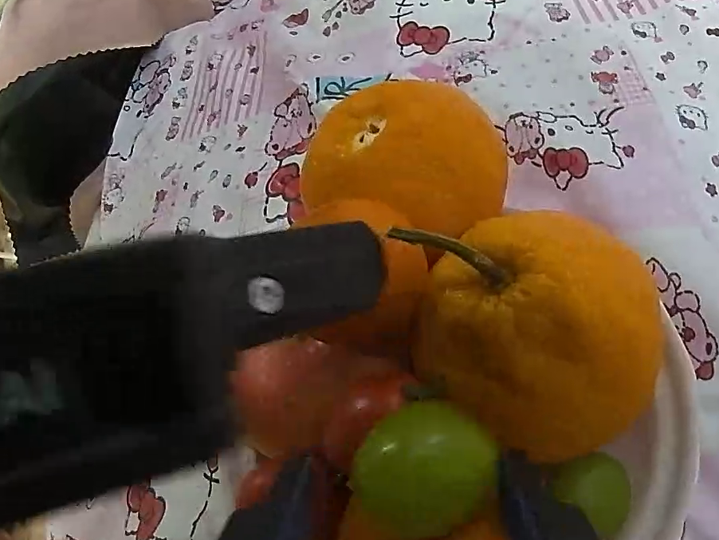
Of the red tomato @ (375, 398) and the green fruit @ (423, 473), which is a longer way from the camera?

red tomato

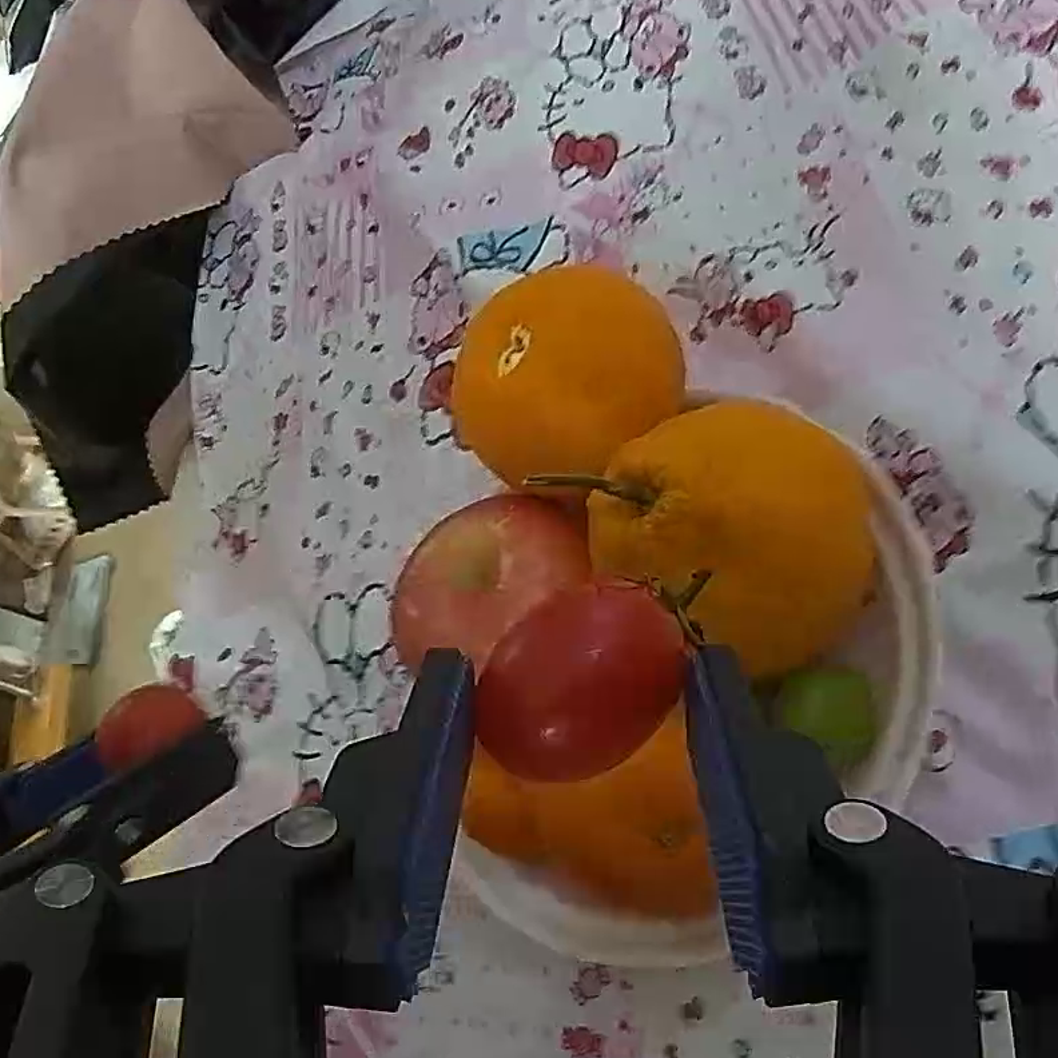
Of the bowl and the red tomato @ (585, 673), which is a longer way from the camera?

bowl

